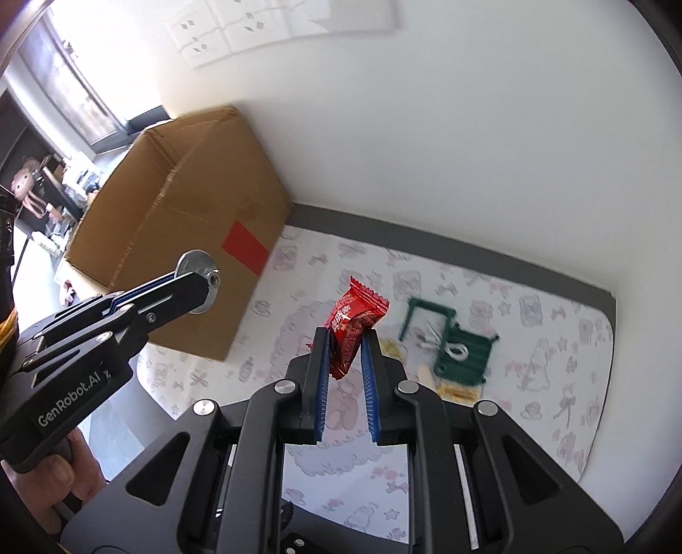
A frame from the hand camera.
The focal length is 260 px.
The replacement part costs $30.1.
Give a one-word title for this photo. Grasp
So how far away from us is the mat @ column 554, row 341 in this picture? Depth: 27.5 cm.
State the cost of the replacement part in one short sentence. The replacement part costs $30.1.
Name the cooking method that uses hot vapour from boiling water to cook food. Steaming
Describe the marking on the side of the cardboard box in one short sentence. It has a plain red patch on its side.
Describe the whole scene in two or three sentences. A black two-fingered gripper holds a small red wrapped item above a pale surface printed with cartoon drawings. An open cardboard box stands to the left, and a small dark green case lies open near the middle. A hand is visible at the lower left, beside another black gripper arm.
